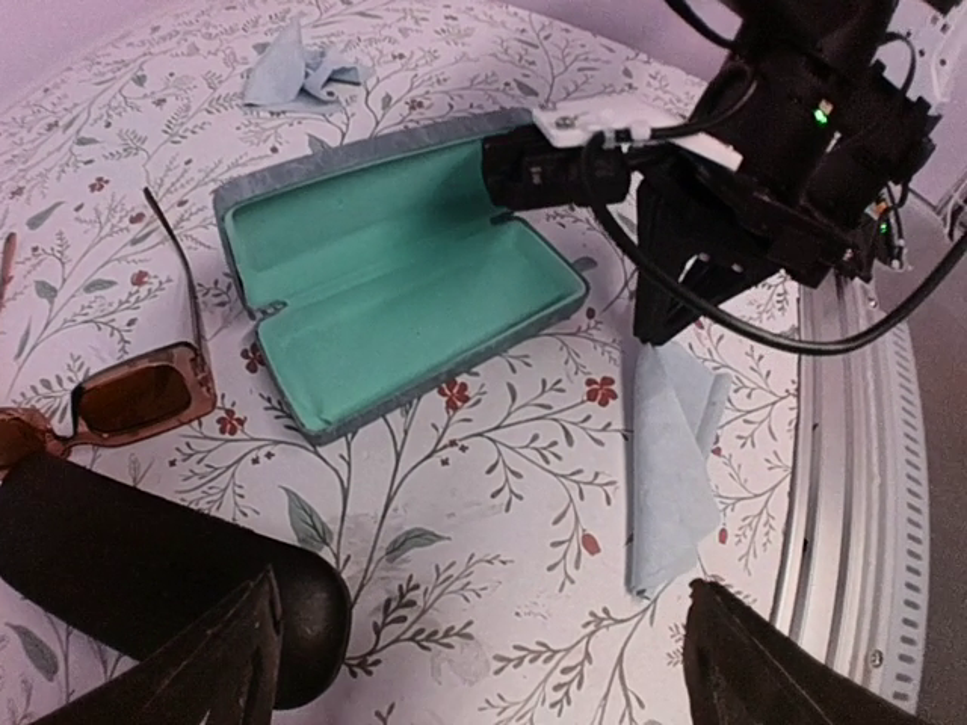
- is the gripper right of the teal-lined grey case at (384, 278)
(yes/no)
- yes
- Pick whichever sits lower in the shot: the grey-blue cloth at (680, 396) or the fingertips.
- the fingertips
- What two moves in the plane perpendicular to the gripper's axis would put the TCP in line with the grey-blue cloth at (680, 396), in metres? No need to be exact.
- 0.11 metres right, 0.04 metres down
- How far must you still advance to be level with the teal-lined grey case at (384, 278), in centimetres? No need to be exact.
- 18 centimetres
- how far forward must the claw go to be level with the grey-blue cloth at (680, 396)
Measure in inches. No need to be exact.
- 6 inches
